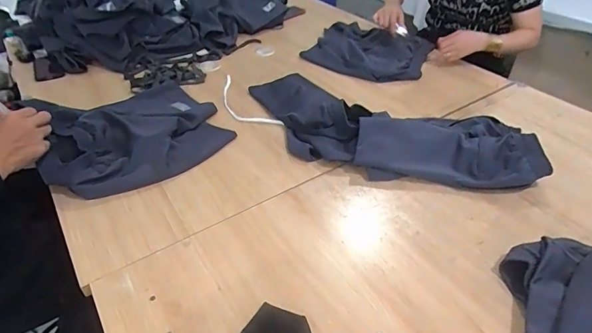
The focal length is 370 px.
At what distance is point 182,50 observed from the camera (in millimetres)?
1170

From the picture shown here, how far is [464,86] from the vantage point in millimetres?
1040

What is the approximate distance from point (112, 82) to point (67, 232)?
22.65 inches

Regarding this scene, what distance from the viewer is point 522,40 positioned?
3.640ft

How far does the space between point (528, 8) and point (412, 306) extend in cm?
98.1

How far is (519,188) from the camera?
28.96 inches

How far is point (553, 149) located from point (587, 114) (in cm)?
20.7

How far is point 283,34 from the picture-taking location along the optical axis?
131.1cm

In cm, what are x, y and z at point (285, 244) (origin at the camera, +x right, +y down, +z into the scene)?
(-1.9, 13.1, 63.0)

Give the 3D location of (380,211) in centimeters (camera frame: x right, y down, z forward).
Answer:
(15.7, 8.4, 69.6)

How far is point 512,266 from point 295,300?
33.5cm

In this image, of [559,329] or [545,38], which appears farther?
[545,38]

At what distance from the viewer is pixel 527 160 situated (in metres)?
0.72

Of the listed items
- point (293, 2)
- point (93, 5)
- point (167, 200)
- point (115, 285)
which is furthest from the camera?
point (293, 2)

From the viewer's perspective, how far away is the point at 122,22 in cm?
108.8

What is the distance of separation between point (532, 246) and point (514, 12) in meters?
0.83

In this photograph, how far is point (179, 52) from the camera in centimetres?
116.9

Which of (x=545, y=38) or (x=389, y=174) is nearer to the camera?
(x=389, y=174)

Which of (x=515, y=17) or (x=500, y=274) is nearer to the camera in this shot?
(x=500, y=274)

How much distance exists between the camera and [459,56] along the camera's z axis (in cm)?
110.1

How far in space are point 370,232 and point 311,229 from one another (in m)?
0.10

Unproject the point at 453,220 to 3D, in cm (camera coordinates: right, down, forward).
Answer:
(28.7, 9.9, 68.1)

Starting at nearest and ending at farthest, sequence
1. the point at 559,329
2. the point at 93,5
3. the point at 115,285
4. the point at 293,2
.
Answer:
1. the point at 559,329
2. the point at 115,285
3. the point at 93,5
4. the point at 293,2
